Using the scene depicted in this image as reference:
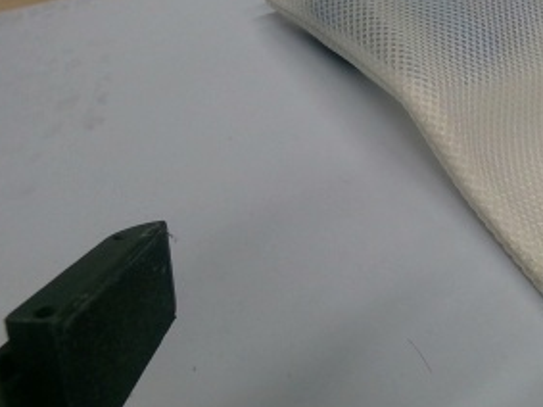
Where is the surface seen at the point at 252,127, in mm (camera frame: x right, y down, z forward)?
(-10, -42, 233)

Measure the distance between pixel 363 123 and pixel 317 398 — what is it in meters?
0.14

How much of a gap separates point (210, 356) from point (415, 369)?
74 mm

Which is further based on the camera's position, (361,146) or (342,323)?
(361,146)

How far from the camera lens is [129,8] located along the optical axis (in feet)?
1.12

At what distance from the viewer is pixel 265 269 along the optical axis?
173 mm

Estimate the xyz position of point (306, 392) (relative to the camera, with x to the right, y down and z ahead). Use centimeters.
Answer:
(1.2, 6.5, 14.0)

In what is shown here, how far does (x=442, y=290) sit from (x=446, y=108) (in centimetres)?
8.6

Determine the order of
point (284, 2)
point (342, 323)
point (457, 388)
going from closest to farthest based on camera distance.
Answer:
point (457, 388), point (342, 323), point (284, 2)

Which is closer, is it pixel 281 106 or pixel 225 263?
pixel 225 263

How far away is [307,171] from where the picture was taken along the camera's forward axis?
20.7cm

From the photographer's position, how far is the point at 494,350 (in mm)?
140

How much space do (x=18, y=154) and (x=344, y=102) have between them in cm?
18.2

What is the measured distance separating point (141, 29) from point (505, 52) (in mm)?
250

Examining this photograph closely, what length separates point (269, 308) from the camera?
0.531 feet

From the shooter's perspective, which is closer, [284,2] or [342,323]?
[342,323]

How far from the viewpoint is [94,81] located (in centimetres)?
27.9

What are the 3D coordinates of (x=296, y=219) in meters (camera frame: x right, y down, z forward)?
(0.012, 0.007, 0.188)

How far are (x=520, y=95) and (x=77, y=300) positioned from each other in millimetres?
223

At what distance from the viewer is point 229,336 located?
0.513 ft

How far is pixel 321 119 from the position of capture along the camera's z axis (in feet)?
0.76

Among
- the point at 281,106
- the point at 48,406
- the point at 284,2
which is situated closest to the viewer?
the point at 48,406

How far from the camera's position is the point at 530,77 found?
21.1 centimetres
